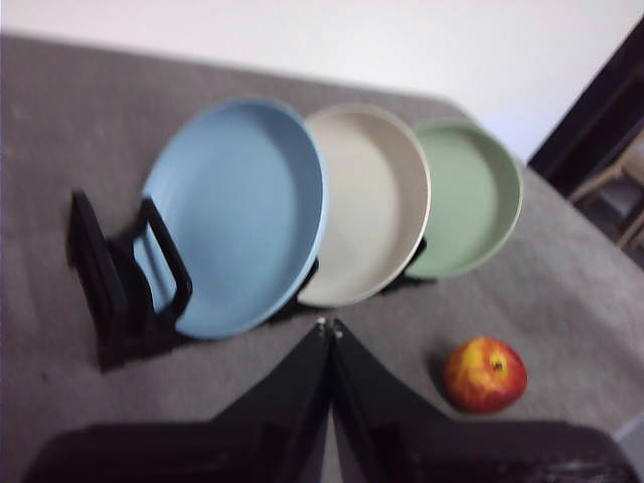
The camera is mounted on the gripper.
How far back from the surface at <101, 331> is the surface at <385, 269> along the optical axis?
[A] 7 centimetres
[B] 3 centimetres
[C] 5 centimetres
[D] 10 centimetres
A
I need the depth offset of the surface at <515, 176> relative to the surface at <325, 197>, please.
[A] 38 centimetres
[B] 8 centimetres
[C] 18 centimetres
C
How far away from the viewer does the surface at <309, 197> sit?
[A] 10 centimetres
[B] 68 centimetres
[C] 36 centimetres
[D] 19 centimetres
C
